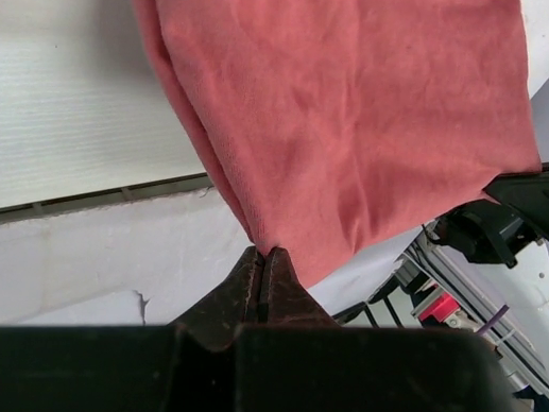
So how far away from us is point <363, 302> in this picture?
1063mm
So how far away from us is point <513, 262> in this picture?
449mm
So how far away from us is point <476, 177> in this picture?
270mm
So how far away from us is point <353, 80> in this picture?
248mm
